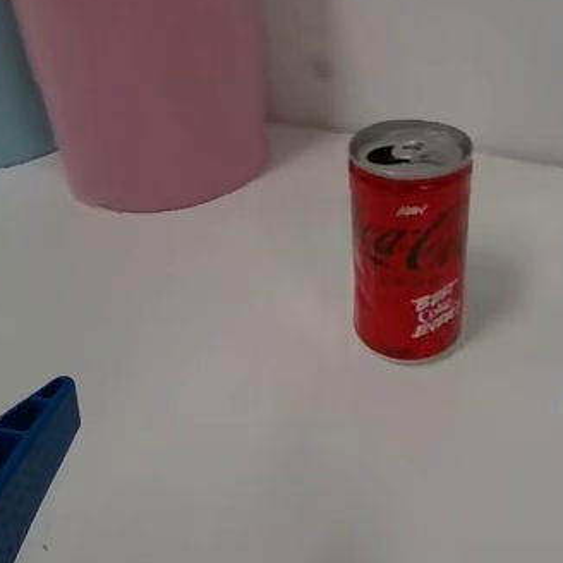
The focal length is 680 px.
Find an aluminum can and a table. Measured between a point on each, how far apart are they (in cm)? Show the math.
Aluminum can: at (411, 241), depth ≈ 27.8 cm
Table: at (265, 539), depth ≈ 24.2 cm
Offset in the image plane ≈ 12.0 cm
Depth offset = 27.8 − 24.2 = 3.6 cm
Total distance = √(offset in the image plane² + depth offset²) = √(12.0² + 3.6²) = 12.5 cm
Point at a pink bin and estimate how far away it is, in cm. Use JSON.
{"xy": [136, 12], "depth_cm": 37.9}
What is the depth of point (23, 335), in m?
0.344
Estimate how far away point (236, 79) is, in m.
0.435
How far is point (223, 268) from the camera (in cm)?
38.5
